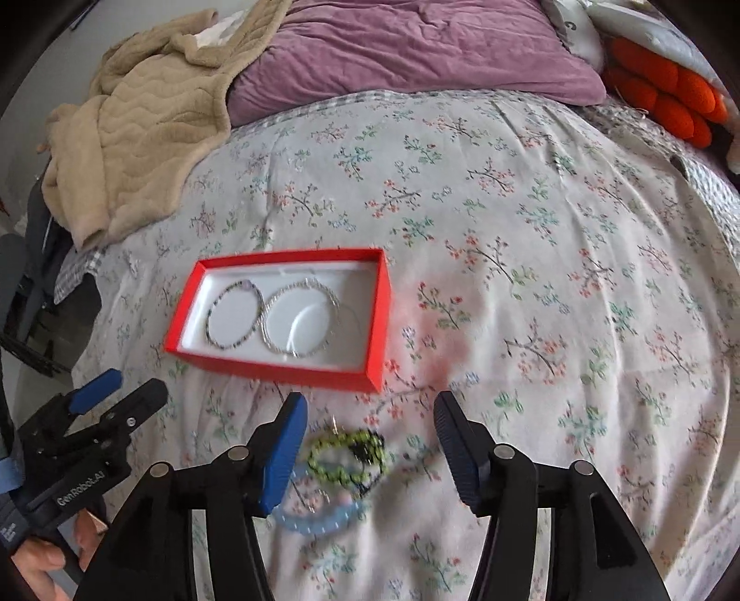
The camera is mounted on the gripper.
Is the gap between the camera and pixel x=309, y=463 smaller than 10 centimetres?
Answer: nope
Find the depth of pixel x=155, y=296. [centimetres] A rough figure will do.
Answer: Its depth is about 31 centimetres.
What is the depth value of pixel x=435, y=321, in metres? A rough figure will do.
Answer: I'd say 0.22 metres.
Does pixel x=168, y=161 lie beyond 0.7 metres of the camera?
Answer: nope
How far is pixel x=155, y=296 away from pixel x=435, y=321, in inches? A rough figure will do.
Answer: Somewhere around 14 inches.
